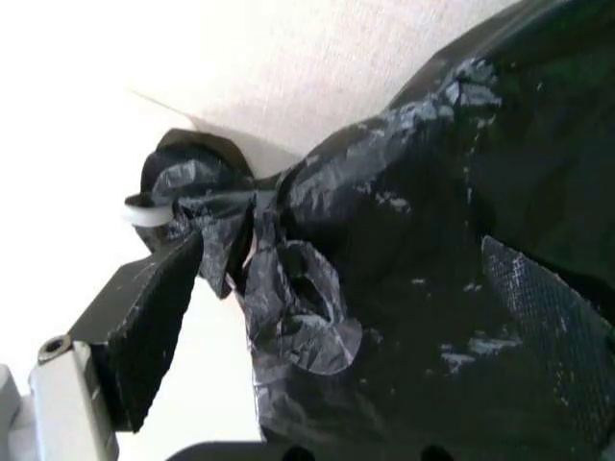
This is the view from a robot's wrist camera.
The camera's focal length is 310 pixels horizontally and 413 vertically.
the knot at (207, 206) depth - 14 centimeters
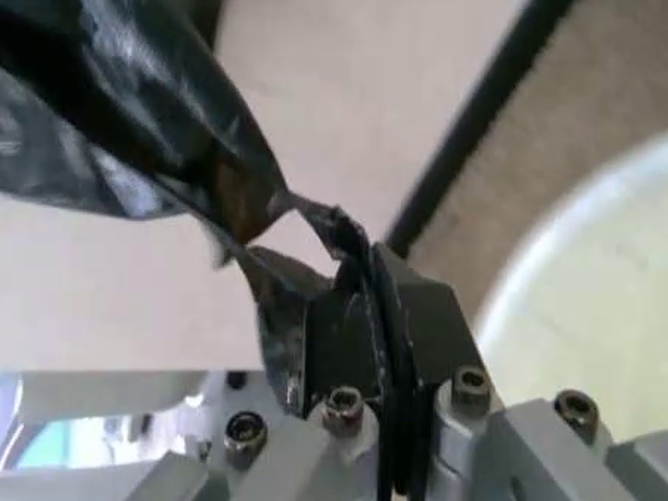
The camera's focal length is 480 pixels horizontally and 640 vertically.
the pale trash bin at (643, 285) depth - 26 centimeters
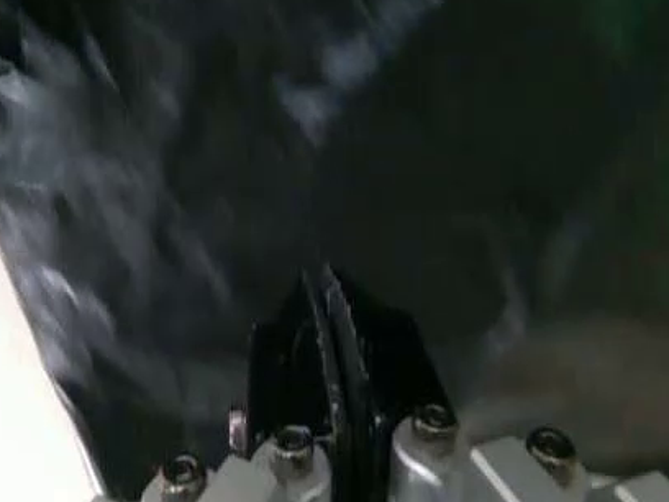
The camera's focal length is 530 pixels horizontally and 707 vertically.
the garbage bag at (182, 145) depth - 15 centimeters
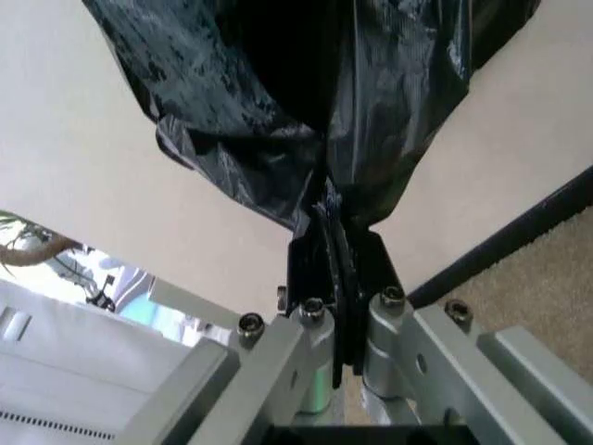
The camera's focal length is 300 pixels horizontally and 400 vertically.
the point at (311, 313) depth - 9 centimeters
